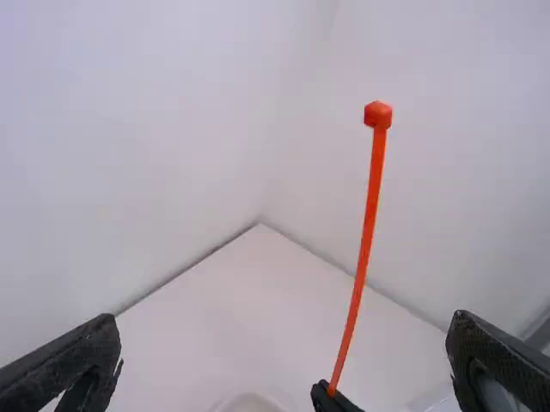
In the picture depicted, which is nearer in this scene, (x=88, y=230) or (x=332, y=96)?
(x=88, y=230)

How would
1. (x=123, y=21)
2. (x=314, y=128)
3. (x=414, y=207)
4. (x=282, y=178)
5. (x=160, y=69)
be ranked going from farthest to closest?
1. (x=282, y=178)
2. (x=314, y=128)
3. (x=414, y=207)
4. (x=160, y=69)
5. (x=123, y=21)

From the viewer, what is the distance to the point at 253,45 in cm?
60.7

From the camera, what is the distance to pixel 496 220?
80.8cm

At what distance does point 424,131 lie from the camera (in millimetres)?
824

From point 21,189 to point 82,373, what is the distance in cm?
37.3

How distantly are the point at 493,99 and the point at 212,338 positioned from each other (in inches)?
31.13

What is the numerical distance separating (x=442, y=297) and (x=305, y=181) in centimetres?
49.9

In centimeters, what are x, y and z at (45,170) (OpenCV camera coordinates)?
(-26.6, -4.4, 37.3)

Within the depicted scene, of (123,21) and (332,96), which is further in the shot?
(332,96)

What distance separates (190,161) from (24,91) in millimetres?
302

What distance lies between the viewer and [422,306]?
94.6cm

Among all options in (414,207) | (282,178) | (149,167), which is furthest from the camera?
(282,178)

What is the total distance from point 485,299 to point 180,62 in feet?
2.955

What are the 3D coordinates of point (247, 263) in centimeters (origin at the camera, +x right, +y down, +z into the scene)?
(-9.3, 14.4, 88.3)

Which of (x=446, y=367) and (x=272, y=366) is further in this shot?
(x=446, y=367)

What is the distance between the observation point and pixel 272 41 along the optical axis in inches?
25.81

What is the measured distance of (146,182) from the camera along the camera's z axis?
0.533 metres

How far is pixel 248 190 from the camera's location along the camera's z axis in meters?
0.898

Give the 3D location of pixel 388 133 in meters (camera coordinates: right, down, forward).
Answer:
(0.274, -0.195, 0.861)

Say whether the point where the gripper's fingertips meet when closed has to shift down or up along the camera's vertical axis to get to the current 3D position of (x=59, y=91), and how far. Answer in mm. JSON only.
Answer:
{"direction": "up", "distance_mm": 158}

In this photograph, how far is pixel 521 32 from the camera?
693 millimetres

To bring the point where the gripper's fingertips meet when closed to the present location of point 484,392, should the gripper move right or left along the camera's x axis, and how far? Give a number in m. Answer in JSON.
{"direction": "right", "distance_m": 0.048}

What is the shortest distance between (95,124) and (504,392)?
1.480 feet

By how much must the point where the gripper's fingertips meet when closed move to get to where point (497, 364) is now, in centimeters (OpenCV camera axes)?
(4.6, -0.1, -2.2)

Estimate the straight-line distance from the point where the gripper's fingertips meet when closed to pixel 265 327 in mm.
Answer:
659

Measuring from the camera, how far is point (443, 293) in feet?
2.986
